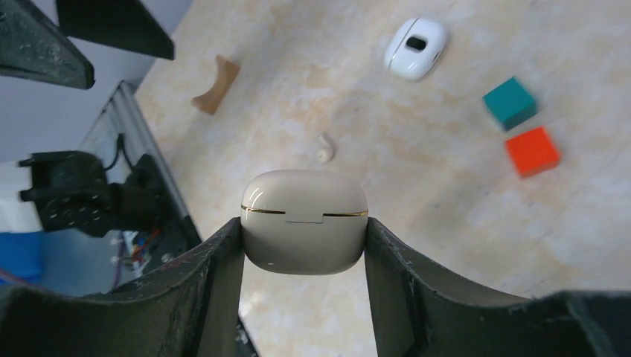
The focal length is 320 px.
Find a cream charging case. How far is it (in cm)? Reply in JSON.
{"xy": [303, 204], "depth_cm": 12.6}
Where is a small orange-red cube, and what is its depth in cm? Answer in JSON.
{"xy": [535, 156], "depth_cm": 21.1}
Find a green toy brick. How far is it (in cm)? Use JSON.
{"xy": [509, 100], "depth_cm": 22.5}
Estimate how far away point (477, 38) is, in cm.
27.0
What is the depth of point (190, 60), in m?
0.503
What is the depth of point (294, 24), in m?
0.392
